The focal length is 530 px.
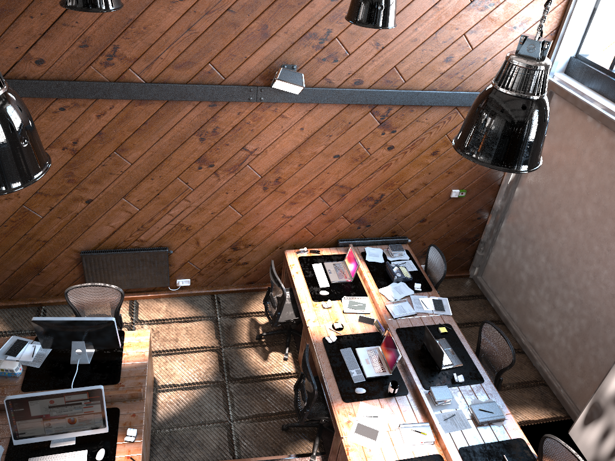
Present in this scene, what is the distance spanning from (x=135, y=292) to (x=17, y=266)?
139cm

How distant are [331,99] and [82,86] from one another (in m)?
2.56

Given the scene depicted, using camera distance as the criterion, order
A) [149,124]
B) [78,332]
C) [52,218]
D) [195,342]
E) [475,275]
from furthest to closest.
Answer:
[475,275], [195,342], [52,218], [149,124], [78,332]

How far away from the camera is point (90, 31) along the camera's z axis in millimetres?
4980

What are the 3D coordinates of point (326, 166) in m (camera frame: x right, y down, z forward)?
(0.23, -0.77, 6.43)

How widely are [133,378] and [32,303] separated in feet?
7.85

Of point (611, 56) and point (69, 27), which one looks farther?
point (611, 56)

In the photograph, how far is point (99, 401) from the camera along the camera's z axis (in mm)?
4302

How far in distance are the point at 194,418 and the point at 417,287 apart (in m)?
3.00

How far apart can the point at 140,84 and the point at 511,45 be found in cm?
410

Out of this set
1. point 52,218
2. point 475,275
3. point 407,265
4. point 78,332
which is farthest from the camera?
point 475,275

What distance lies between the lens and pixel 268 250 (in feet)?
22.9

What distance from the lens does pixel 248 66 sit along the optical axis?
18.1 feet

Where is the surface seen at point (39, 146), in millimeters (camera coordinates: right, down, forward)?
(-1067, -333, 2119)

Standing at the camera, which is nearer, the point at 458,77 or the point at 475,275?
the point at 458,77

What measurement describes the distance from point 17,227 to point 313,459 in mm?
4111

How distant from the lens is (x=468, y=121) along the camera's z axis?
101 inches

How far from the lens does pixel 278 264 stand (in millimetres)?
7174

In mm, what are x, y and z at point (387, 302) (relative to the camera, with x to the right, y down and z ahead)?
(941, 856, 6299)

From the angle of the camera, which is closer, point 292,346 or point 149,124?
point 149,124

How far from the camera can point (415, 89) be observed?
6086 millimetres

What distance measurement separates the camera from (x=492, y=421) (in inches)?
199

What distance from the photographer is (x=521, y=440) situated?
4943 millimetres
